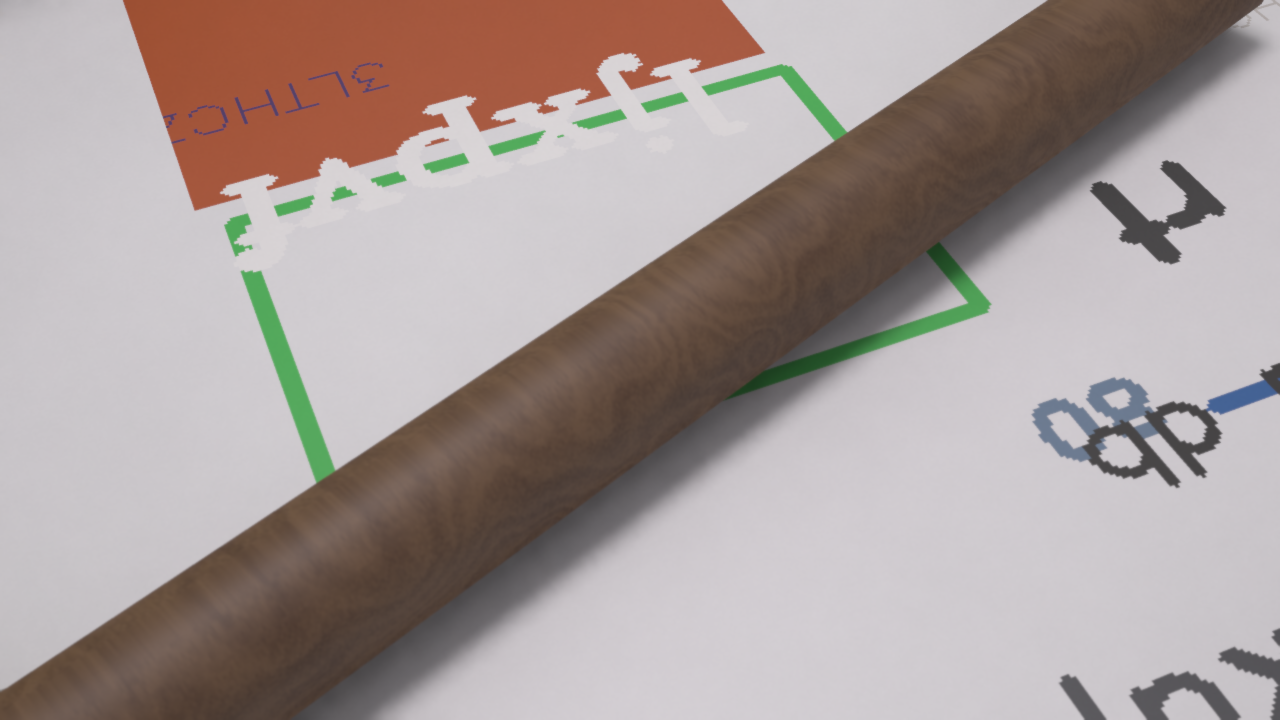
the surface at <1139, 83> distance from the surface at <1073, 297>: 50 mm
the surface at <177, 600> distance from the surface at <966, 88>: 157 mm
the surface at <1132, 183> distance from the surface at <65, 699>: 204 mm
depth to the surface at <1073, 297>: 276 mm
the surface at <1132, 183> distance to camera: 296 mm
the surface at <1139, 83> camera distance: 297 mm
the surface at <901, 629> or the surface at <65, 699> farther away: the surface at <901, 629>
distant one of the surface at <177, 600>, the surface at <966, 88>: the surface at <966, 88>
